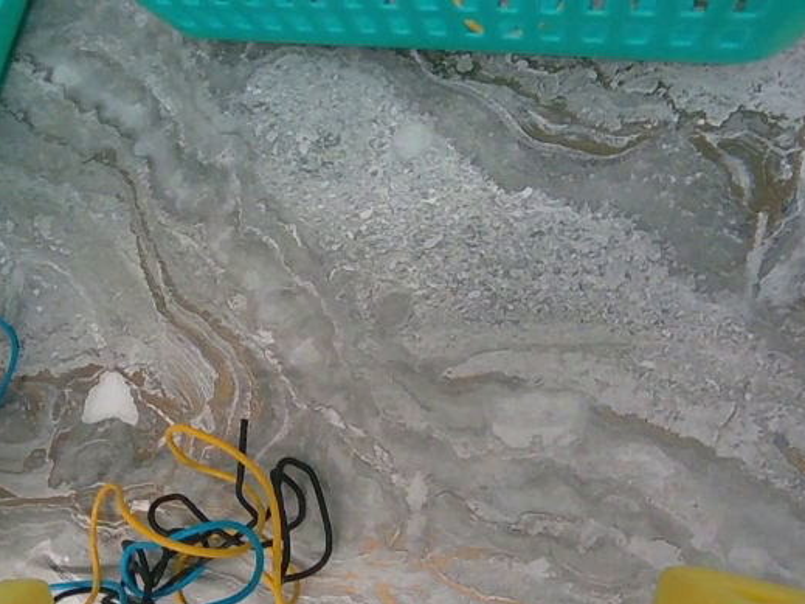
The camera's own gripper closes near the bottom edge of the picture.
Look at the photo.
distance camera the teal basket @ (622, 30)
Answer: 15.0 centimetres
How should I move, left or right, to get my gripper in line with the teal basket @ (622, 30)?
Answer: right
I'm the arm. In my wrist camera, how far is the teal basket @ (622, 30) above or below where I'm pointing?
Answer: up: 8.5 centimetres
